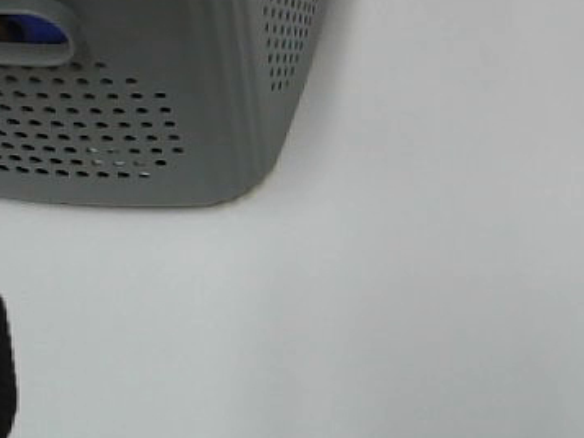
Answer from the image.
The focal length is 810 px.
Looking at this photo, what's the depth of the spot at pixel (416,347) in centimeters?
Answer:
around 38.2 cm
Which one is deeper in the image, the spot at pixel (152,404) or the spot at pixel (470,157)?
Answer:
the spot at pixel (470,157)
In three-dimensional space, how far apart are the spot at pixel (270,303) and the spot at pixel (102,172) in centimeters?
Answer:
around 10.5 cm
